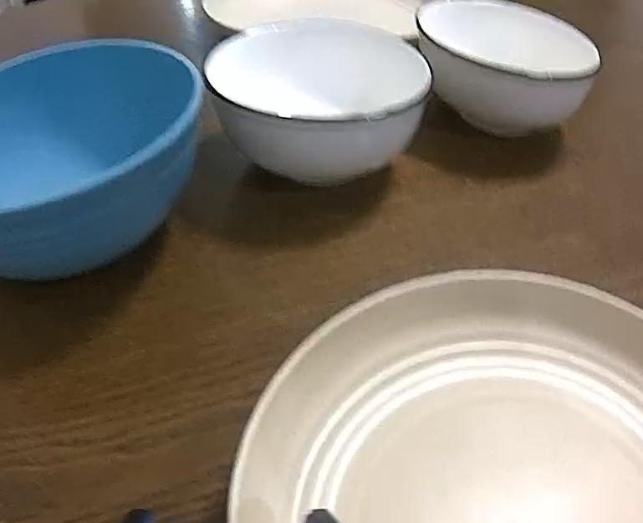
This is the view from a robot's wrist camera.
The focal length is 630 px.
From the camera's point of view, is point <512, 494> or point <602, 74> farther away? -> Point <602, 74>
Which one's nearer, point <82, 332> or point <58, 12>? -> Point <82, 332>
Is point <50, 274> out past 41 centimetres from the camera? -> No
